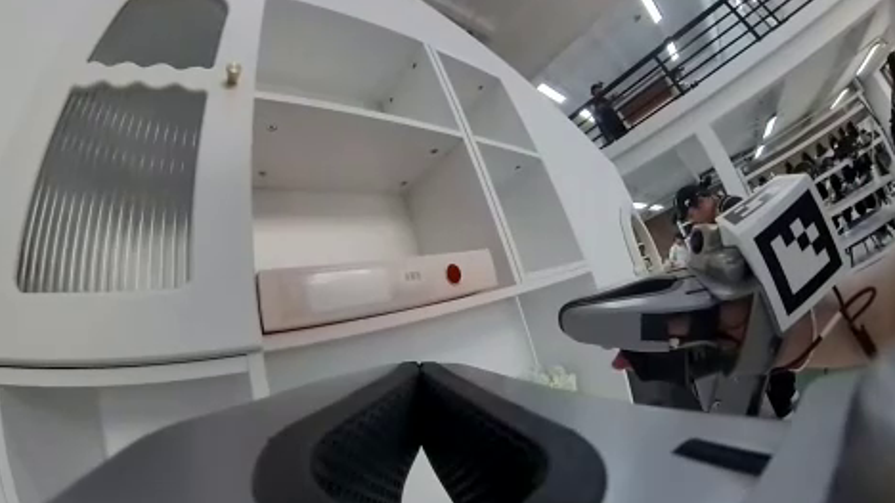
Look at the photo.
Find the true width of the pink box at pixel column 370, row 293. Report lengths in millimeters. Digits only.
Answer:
55
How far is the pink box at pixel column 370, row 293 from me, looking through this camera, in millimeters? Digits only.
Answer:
295
